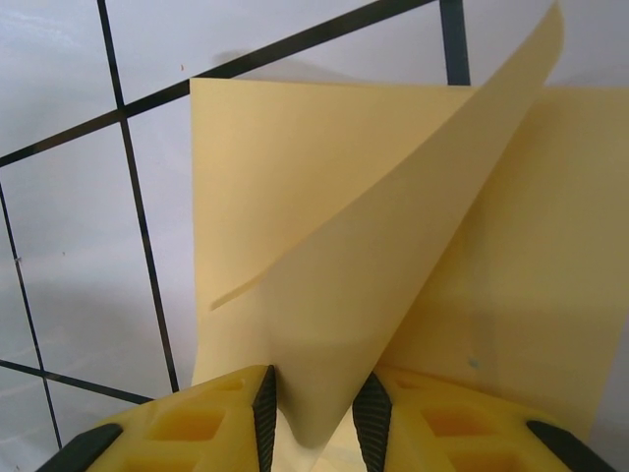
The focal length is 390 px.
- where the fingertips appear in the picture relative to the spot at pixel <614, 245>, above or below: below
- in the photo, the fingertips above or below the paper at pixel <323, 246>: below
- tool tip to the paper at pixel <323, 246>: 35 millimeters
